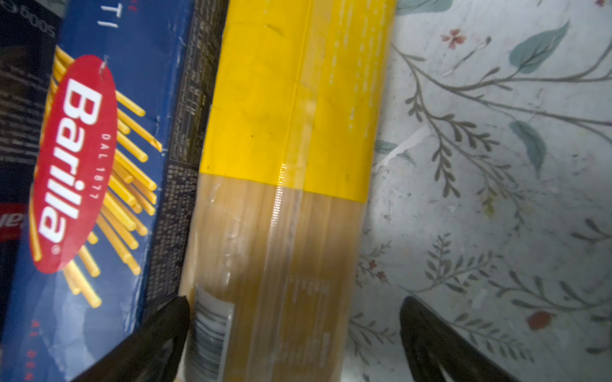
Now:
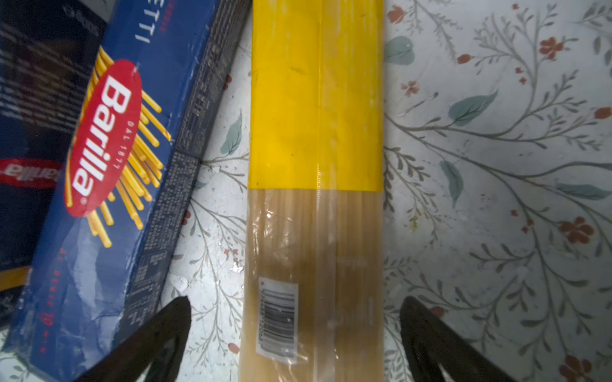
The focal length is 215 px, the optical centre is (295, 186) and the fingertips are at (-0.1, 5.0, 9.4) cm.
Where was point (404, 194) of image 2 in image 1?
[470, 171]
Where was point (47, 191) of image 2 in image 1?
[11, 244]
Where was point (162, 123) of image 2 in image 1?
[147, 130]
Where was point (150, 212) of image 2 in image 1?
[147, 250]
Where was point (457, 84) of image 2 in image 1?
[514, 22]
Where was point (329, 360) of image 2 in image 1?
out of view
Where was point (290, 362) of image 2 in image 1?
out of view
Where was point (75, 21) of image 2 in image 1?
[19, 17]
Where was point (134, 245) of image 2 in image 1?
[132, 297]
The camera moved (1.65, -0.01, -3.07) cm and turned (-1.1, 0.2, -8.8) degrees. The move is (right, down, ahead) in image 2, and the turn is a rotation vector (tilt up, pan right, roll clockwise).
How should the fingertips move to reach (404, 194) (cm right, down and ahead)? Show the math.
Same point in image 1: (470, 171)
Lens distortion: small
With the camera's turn undone = (470, 171) rotated by (1.1, -0.2, 8.8) degrees = (469, 194)
Shift in x = 469 - 404 = 65 px
Pixels from centre = 469 - 295 = 174 px
Depth = (focal length * move right - pixels from centre * move ahead) / shift = (215 * 1.65 - 174 * (-3.07)) / 65 = (354.75 - (-534.18)) / 65 = 888.93 / 65 = 13.7 cm
Right of the camera = (x - centre x) * depth / focal length = (404 - 295) * 13.7 / 215 = 6.9 cm
Down from the camera = (y - centre y) * depth / focal length = (194 - 186) * 13.7 / 215 = 0.5 cm
From the fingertips = (right, down, depth) - fingertips = (6.9, 0.5, 13.7) - (-0.1, 5.0, 9.4) = (7.0, -4.5, 4.3) cm
If I closed now, would that point be between the fingertips? no
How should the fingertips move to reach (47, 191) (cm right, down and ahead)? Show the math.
Same point in image 1: (11, 244)
Lens distortion: small
With the camera's turn undone = (11, 244) rotated by (1.1, -0.2, 8.8) degrees = (5, 196)
Shift in x = 5 - 47 = -42 px
Pixels from centre = 5 - 295 = -290 px
Depth = (focal length * move right - pixels from centre * move ahead) / shift = (215 * 1.65 - (-290) * (-3.07)) / (-42) = (354.75 - 890.3) / (-42) = -535.55 / (-42) = 12.8 cm
Right of the camera = (x - centre x) * depth / focal length = (47 - 295) * 12.8 / 215 = -14.8 cm
Down from the camera = (y - centre y) * depth / focal length = (191 - 186) * 12.8 / 215 = 0.3 cm
From the fingertips = (right, down, depth) - fingertips = (-14.8, 0.3, 12.8) - (-0.1, 5.0, 9.4) = (-14.7, -4.7, 3.4) cm
If I closed now, would that point be between the fingertips? no
